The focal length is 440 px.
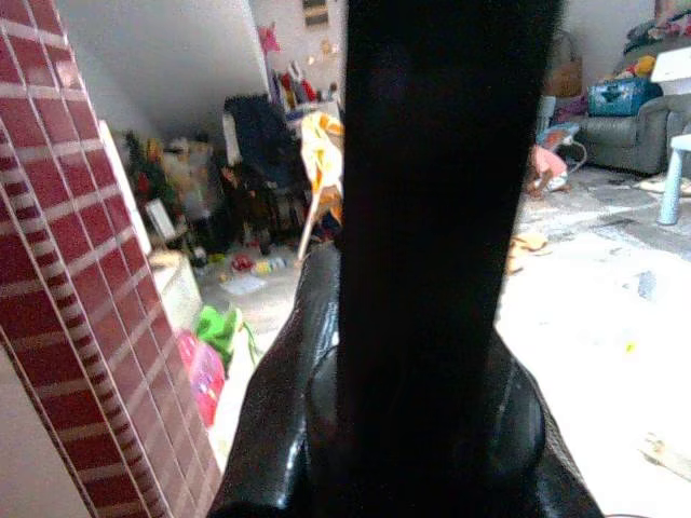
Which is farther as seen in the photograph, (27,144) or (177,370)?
(177,370)

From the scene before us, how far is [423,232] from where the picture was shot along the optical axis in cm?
5.6

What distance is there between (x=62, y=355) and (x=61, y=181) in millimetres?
163

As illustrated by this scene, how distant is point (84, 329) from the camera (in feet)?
1.349

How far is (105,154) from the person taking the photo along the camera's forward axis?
1.684ft

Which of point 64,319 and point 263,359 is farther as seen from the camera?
point 64,319

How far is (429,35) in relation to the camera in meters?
0.050

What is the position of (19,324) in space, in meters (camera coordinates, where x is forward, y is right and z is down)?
(0.396, -0.295, 0.059)

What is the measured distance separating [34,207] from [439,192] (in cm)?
42.6

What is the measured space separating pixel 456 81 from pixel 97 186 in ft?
1.716

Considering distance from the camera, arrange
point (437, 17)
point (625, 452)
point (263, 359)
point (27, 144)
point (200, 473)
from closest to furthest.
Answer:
1. point (437, 17)
2. point (263, 359)
3. point (27, 144)
4. point (200, 473)
5. point (625, 452)

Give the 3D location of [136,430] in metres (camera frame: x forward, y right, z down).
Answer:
(0.461, -0.221, 0.179)

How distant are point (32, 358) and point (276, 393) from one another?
1.484ft

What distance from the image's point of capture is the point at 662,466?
0.973 m

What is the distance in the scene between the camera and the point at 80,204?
0.444 meters

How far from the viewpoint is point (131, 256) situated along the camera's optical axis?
1.745 feet

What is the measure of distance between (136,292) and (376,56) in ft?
1.778

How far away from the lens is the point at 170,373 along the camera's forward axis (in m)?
0.572

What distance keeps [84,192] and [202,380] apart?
49.7 cm

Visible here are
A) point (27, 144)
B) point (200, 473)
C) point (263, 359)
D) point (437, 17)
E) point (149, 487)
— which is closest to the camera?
point (437, 17)

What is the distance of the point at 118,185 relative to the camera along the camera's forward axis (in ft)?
1.745

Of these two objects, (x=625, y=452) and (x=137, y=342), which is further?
(x=625, y=452)

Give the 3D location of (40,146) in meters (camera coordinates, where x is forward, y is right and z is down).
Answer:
(0.397, -0.278, -0.101)
